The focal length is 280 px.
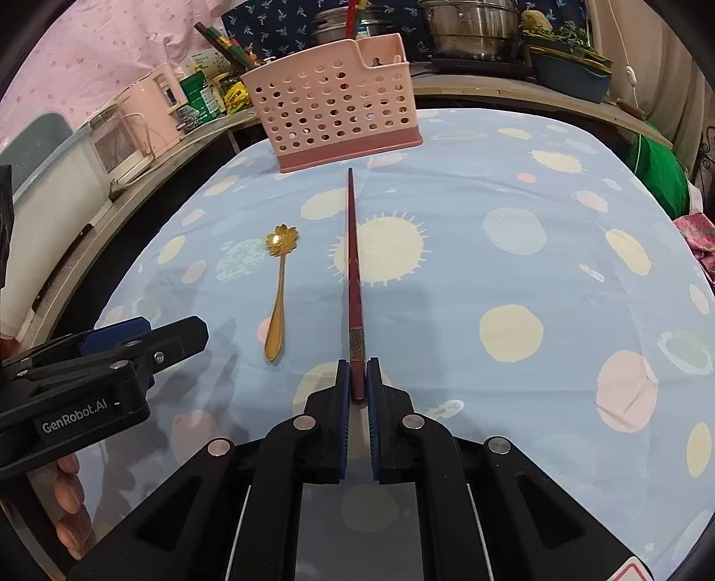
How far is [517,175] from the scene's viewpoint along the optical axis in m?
0.209

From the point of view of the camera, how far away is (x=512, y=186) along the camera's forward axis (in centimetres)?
20.0

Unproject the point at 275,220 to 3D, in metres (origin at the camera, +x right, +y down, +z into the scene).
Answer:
(-0.079, -0.076, 0.247)

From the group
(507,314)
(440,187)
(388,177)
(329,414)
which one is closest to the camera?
(329,414)

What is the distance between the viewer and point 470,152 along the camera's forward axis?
0.829ft

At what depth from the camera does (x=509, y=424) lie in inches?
4.01

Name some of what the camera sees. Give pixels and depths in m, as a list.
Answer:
- table [559,233]: 0.158 m
- pink perforated utensil holder [335,103]: 0.250 m
- gold spoon [279,291]: 0.187 m

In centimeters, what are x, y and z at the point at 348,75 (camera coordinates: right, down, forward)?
(-1.2, -24.0, 22.4)

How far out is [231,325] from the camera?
179mm

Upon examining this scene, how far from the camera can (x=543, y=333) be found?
12.2 centimetres

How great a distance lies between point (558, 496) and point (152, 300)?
1.063 ft

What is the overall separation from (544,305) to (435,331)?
0.066 m

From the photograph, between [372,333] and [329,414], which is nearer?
[329,414]

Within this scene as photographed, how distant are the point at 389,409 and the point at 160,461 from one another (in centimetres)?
16.1

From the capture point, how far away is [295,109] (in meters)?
0.258

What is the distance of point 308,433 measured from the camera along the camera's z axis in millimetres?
72

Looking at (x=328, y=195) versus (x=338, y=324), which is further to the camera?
(x=328, y=195)

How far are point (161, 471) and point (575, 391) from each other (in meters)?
0.243
